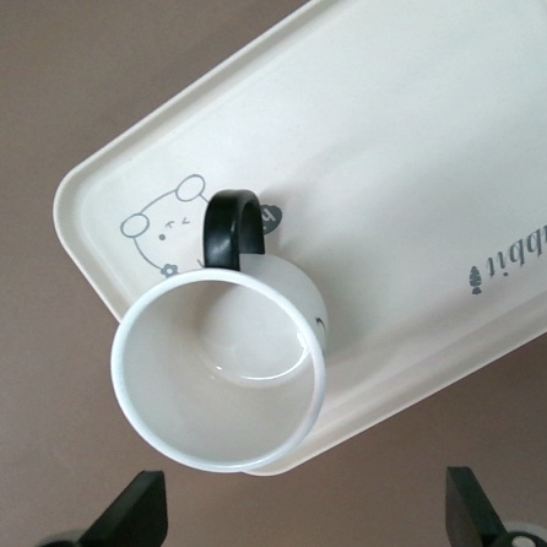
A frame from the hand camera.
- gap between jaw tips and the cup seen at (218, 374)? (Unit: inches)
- Approximately 5.8 in
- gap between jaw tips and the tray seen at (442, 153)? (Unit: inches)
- Approximately 7.4 in
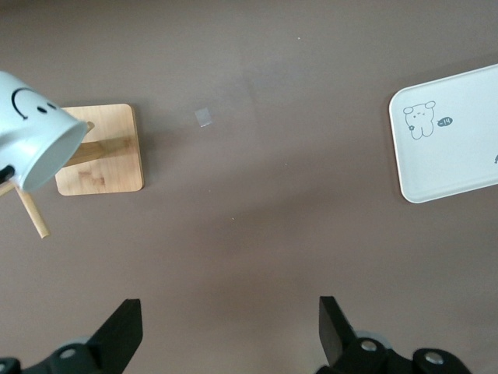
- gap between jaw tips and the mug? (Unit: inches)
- Approximately 9.8 in
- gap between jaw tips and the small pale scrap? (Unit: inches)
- Approximately 17.3 in
